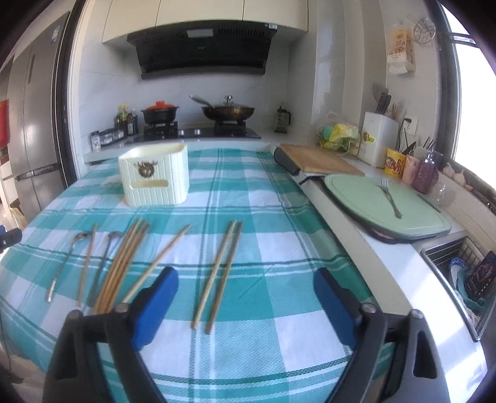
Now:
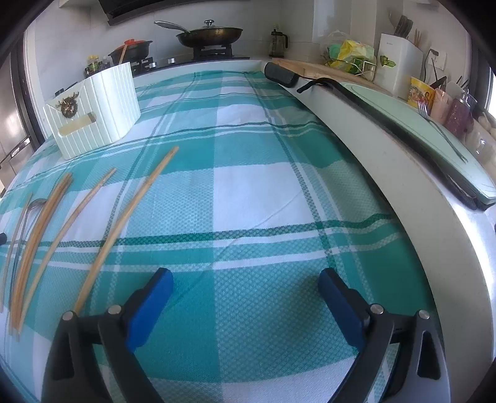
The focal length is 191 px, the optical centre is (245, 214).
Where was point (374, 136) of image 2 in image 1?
[338, 216]
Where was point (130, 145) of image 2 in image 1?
[194, 210]
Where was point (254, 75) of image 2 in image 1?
[264, 156]
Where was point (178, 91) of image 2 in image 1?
[211, 168]
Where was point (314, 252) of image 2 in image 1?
[307, 270]
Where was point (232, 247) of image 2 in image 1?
[271, 268]
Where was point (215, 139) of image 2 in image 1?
[252, 215]
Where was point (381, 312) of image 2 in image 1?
on the gripper
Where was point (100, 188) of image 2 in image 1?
[184, 236]
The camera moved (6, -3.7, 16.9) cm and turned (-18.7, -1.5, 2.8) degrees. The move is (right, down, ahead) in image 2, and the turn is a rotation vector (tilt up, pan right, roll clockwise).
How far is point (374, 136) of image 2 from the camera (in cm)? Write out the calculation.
In image 1: (338, 216)
Lens distortion: too large to triangulate
Depth ≈ 13.8 cm
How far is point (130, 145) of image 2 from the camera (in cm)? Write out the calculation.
In image 1: (194, 210)
Lens distortion: too large to triangulate
Depth ≈ 22.7 cm
